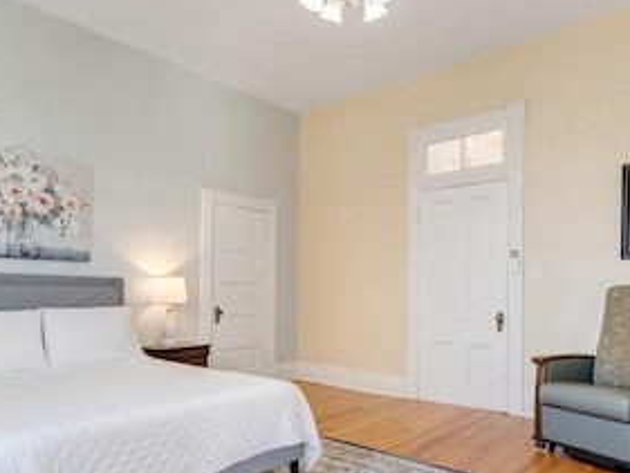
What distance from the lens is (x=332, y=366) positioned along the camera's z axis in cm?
564

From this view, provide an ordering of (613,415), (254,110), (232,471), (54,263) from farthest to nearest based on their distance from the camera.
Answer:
1. (254,110)
2. (54,263)
3. (613,415)
4. (232,471)

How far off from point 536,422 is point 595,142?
224 centimetres

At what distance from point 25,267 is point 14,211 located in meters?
0.41

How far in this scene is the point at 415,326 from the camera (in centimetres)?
499

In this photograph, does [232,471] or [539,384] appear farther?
[539,384]

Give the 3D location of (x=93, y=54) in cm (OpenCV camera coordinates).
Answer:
(-182, -143, 433)

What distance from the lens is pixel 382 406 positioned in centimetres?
458

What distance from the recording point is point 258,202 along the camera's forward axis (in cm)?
567

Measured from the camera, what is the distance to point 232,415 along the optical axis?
91.9 inches

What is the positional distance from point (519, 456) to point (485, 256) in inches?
73.9

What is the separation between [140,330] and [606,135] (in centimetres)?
412

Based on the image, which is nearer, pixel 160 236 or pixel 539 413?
pixel 539 413

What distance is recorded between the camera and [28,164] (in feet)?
12.5

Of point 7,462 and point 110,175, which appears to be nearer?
point 7,462

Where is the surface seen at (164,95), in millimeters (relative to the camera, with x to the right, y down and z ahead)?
(-1389, -1243, 4848)

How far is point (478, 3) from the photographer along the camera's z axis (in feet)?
13.0

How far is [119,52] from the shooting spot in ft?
14.8

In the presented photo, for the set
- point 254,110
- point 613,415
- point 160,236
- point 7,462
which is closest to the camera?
point 7,462

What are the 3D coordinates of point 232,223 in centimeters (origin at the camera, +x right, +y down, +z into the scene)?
(-88, -9, 541)

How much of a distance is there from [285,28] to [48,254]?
2576mm

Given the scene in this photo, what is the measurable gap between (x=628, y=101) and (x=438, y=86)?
1668mm

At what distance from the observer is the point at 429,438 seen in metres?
3.60
